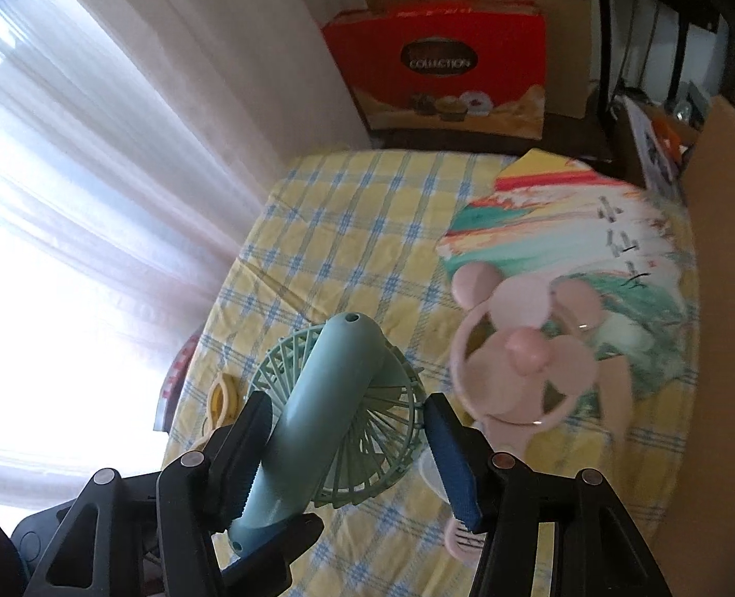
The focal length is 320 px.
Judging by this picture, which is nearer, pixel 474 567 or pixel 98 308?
pixel 474 567

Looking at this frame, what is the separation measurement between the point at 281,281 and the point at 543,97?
1.530 feet

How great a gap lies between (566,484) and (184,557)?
0.307 ft

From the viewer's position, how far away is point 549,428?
0.14 m

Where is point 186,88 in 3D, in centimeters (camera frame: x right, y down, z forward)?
(-14.9, -18.2, 19.6)

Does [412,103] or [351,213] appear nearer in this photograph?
[351,213]

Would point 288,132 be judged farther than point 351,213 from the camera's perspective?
Yes

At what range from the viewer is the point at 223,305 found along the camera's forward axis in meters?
0.27

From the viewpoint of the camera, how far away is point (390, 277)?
0.22 metres

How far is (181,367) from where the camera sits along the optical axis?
0.44m

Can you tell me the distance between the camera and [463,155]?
0.809 ft

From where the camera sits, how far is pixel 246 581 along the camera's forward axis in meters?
0.06

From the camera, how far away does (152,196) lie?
0.924ft

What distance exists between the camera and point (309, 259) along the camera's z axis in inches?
10.06

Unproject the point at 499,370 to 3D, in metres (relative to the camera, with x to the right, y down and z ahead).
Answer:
(0.069, 0.036, 0.152)

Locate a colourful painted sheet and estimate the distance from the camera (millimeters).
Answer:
[563,218], 194 millimeters

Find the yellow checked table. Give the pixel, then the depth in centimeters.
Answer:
[355,218], 25.6 centimeters

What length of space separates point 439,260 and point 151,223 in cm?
33.0

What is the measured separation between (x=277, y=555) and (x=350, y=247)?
0.692ft

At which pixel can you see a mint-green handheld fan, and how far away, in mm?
(324, 396), 98 mm
